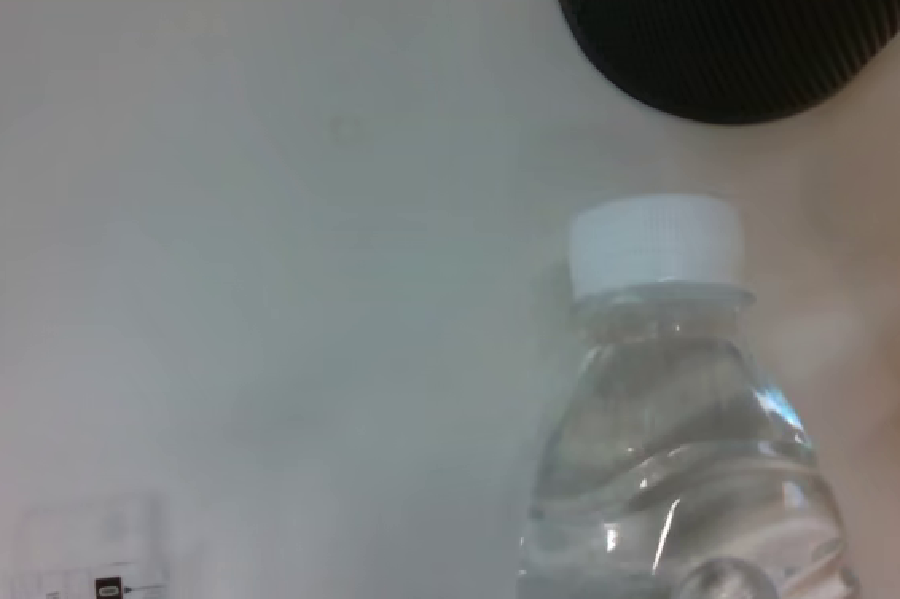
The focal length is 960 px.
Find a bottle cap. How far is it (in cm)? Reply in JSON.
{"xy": [657, 238], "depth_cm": 20.1}
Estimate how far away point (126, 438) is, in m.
0.206
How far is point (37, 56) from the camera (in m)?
0.223
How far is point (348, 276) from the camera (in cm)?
21.3
